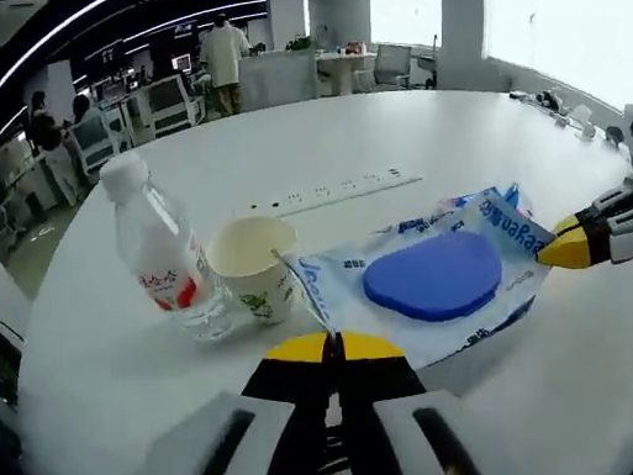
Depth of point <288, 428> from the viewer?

~5.2 centimetres.

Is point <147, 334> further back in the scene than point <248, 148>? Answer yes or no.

No.

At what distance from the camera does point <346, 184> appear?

~39.3 centimetres.

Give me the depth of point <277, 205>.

~36.9 centimetres.

